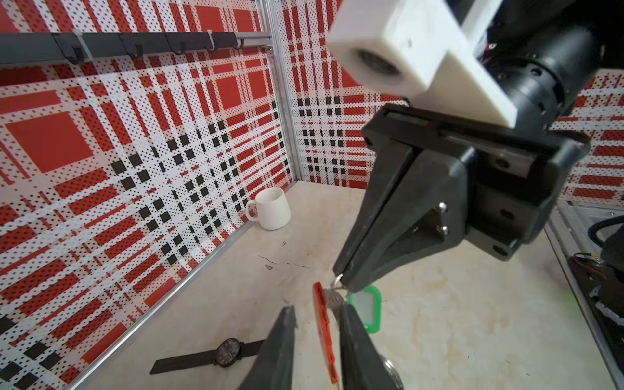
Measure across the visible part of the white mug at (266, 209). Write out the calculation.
Actual span: about 11.1 cm
Edges: (260, 191), (273, 230)
Span in pixels = sqrt((273 - 260)^2 + (230 - 191)^2) = 41 px
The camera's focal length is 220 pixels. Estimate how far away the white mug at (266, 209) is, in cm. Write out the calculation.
Distance = focal length * actual span / span in pixels = 220 * 11.1 / 41 = 59.6 cm
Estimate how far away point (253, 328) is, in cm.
40.4
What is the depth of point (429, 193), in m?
0.105
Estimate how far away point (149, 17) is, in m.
0.415
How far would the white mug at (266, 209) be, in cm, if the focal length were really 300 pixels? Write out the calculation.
Distance = focal length * actual span / span in pixels = 300 * 11.1 / 41 = 81.2 cm
